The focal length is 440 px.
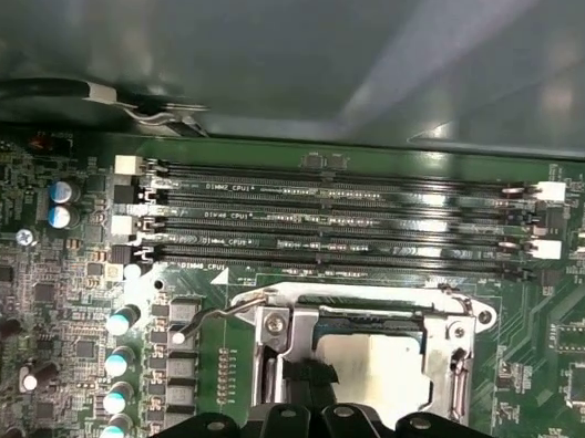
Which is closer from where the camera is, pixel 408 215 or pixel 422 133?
pixel 422 133

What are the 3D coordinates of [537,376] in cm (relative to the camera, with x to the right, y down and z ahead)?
(9.9, 6.4, 17.9)

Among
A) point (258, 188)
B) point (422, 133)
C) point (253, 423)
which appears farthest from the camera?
point (258, 188)

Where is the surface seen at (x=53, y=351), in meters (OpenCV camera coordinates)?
(-0.092, 0.051, 0.165)

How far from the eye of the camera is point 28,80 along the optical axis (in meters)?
0.105

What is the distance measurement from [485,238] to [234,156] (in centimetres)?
10.2

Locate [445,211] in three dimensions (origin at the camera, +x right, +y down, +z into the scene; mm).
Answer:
(59, -3, 171)

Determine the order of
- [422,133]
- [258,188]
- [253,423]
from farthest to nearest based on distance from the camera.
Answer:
[258,188]
[422,133]
[253,423]

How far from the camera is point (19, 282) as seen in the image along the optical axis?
164mm

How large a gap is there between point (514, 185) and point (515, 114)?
2.44 inches

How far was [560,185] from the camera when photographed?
0.515 ft

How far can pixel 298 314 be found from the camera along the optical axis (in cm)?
16.4

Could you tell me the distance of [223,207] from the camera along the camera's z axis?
16.6cm

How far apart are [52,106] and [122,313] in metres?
0.077

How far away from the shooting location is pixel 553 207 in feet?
0.520

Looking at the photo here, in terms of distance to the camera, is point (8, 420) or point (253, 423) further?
point (8, 420)

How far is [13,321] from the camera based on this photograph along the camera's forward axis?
16.2cm

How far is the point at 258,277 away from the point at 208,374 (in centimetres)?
4.3

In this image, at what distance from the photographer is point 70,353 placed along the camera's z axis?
6.53 inches

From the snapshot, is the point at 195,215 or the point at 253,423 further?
the point at 195,215

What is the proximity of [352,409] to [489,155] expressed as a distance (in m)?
0.110

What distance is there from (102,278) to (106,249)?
0.44 inches

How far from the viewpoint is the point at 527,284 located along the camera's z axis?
17.7 centimetres
